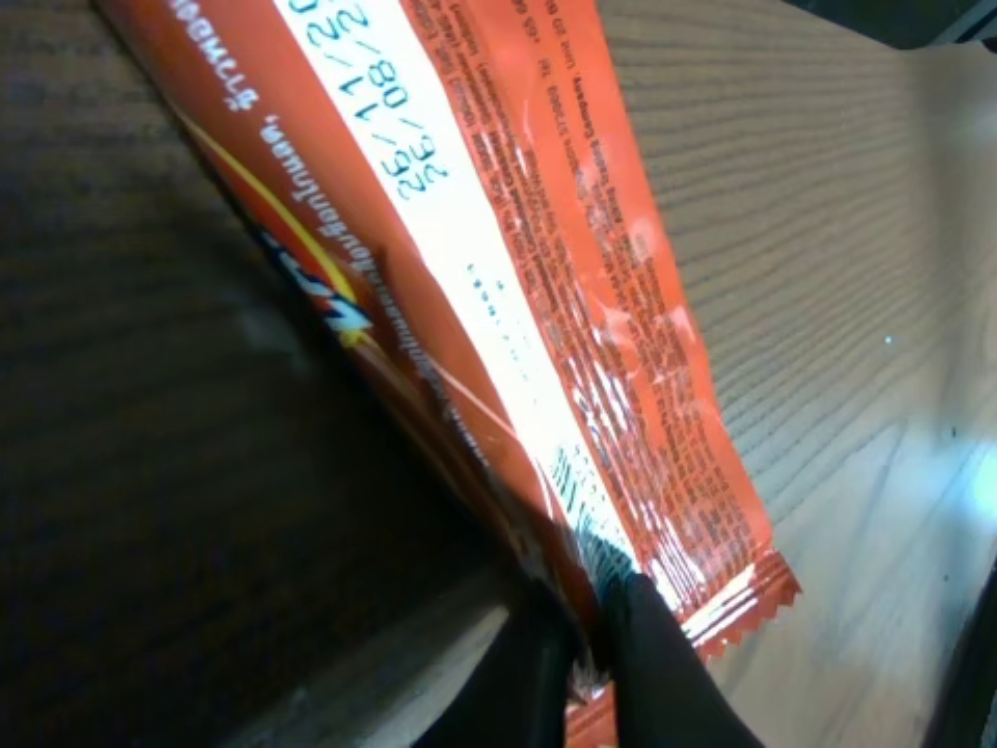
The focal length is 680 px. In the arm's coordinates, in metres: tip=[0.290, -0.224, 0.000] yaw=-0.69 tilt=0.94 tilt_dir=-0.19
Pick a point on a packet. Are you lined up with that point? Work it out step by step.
Packet: pixel (406, 125)
Where the gripper would land if it went straight down: (501, 587)
Gap right in the image ≈ -0.026 m
Gap up in the image ≈ 0.061 m
Image right, in the arm's axes = (cos(yaw), sin(yaw)) = (cos(-0.69), sin(-0.69)) = (0.771, -0.637)
Image up, in the arm's axes = (-sin(yaw), cos(yaw)) = (0.637, 0.771)
Move = gap right × image right + gap up × image up = -0.026 × (0.771, -0.637) + 0.061 × (0.637, 0.771) = (0.019, 0.064) m
Goal = tip + move = (0.290, -0.224) + (0.019, 0.064) = (0.309, -0.160) m
Distance to move = √(0.019² + 0.064²) = 0.067 m
Lined up (within 0.02 m)? 0.067 ≥ 0.02, so no
